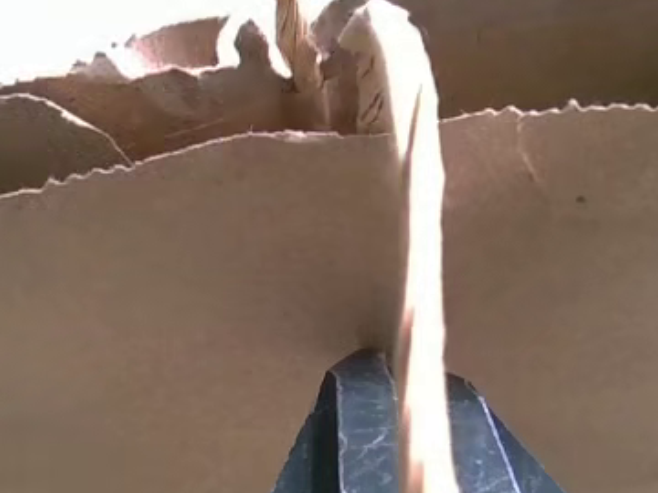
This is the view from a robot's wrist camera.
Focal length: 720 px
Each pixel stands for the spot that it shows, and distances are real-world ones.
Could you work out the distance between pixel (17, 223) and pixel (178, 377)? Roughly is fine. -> 0.03 m.
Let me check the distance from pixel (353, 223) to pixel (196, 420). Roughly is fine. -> 0.04 m.
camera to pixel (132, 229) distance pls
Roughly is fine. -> 0.09 m.
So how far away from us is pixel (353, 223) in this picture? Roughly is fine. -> 0.09 m.
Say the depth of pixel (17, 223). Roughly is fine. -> 0.09 m.
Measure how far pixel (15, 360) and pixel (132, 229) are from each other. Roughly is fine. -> 0.03 m.
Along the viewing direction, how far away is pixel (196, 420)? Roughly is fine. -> 0.11 m.
